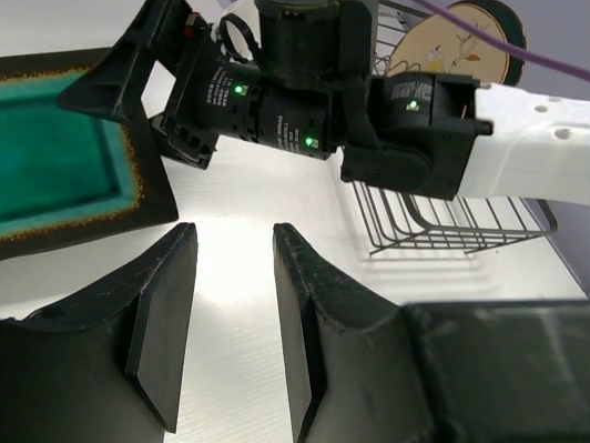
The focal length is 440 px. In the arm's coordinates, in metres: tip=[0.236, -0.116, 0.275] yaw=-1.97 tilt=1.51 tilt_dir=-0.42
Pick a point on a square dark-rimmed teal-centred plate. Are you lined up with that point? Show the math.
Square dark-rimmed teal-centred plate: pixel (14, 171)
Spot straight below the gripper: (115, 376)
Gap right in the image ≈ -0.114 m
Gap up in the image ≈ 0.143 m
Image right, in the arm's axes = (cos(yaw), sin(yaw)) = (cos(-1.97), sin(-1.97)) = (-0.389, -0.921)
Image up, in the arm's axes = (-sin(yaw), cos(yaw)) = (0.921, -0.389)
Move = gap right * image right + gap up * image up = -0.114 * (-0.389, -0.921) + 0.143 * (0.921, -0.389) = (0.176, 0.049) m
Goal = tip + move = (0.236, -0.116) + (0.176, 0.049) = (0.412, -0.067) m
Length of the move = sqrt(0.176^2 + 0.049^2) = 0.183 m
Lined up (within 0.02 m)? 0.183 >= 0.02, so no
